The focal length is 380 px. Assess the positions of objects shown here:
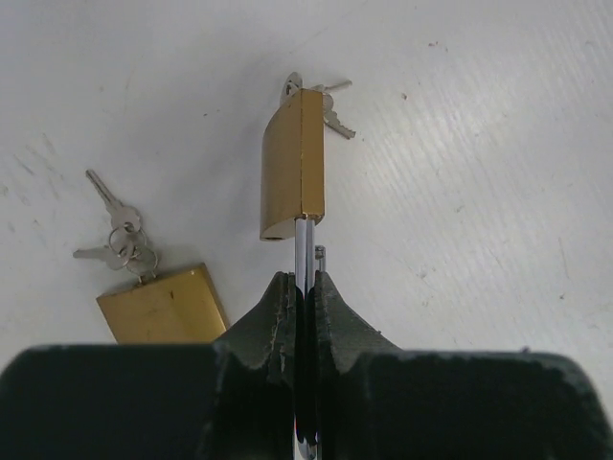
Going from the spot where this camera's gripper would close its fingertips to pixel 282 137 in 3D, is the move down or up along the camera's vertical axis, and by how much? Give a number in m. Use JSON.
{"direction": "up", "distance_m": 0.052}

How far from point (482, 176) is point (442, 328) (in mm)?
90

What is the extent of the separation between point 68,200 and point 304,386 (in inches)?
7.24

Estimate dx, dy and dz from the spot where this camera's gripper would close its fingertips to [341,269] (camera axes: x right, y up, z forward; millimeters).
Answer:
(20, -3, 67)

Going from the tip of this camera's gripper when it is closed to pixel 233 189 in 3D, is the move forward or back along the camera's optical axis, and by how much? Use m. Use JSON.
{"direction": "forward", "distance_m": 0.059}

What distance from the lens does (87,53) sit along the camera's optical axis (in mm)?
195

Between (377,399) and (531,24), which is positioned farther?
(531,24)

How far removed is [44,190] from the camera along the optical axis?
0.705ft

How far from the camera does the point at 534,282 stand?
211mm

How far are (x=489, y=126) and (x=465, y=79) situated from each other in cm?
2.7

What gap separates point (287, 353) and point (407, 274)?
0.152 meters

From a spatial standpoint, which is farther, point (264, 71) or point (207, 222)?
point (207, 222)

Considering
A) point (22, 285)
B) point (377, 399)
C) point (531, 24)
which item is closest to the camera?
point (377, 399)

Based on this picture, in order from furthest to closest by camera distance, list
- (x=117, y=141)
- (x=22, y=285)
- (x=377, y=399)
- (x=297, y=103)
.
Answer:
(x=22, y=285) → (x=117, y=141) → (x=297, y=103) → (x=377, y=399)

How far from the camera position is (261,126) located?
19.9cm

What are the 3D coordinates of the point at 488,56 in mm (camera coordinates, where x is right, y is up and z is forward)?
(90, 88, 184)

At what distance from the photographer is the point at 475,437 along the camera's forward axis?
0.095ft

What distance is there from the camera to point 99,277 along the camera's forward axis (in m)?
0.226

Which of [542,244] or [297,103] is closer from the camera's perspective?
[297,103]

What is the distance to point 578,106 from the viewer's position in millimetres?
188

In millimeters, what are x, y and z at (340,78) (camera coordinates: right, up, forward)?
(17, 79, 191)

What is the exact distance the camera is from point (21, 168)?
0.212 meters

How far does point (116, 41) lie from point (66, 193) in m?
0.089

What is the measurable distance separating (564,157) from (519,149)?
0.024 m

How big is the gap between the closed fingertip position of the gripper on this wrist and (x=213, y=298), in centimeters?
8.5

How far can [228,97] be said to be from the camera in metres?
0.196

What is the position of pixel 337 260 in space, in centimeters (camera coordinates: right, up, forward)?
(1.7, -1.5, 21.4)
